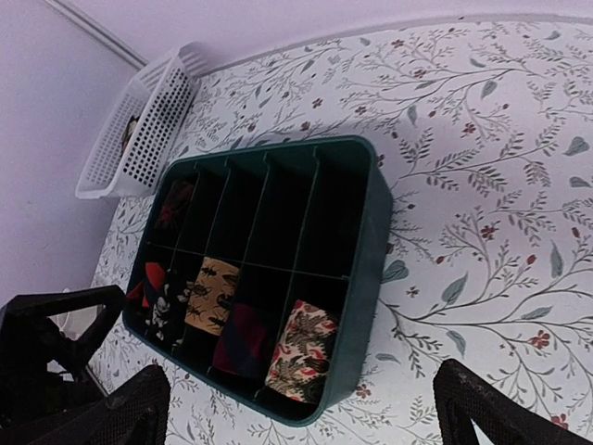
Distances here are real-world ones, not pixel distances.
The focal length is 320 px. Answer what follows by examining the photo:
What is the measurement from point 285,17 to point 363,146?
37.0cm

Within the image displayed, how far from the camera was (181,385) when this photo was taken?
375 mm

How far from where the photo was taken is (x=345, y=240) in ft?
1.052

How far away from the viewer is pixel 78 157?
0.631m

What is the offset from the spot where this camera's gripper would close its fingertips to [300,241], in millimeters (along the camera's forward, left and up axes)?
(177, -1, 34)

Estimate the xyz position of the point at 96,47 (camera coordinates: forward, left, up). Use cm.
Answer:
(60.6, 51.0, 43.7)

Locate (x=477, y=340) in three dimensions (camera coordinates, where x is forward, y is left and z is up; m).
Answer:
(0.221, -0.149, -0.100)

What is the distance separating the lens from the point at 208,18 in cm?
51.0

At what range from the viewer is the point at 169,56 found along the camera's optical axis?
1.918ft

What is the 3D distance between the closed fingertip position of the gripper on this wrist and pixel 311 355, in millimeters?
122

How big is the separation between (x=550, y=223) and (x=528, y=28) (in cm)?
26.4

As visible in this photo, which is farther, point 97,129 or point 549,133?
point 97,129

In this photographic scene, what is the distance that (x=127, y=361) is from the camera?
46.0cm

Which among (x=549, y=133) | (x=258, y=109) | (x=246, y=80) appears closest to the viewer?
(x=549, y=133)

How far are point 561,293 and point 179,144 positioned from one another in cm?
64.7

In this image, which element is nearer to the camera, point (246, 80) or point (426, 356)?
point (426, 356)

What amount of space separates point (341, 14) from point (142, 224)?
0.523 metres

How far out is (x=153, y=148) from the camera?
0.553 metres

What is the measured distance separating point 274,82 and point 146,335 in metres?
0.426

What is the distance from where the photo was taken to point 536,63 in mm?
260

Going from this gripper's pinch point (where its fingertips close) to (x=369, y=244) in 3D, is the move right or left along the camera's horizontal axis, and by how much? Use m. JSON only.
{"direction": "right", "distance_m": 0.054}

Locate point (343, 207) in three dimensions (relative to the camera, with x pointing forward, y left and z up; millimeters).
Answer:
(330, -48, 14)

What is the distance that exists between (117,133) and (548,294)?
0.863 metres

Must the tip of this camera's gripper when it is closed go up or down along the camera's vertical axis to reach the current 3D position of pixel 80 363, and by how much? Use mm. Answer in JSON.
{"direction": "down", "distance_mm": 41}

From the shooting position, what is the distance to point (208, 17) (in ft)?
1.662

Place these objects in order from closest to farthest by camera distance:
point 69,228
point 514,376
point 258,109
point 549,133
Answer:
point 514,376 < point 549,133 < point 258,109 < point 69,228
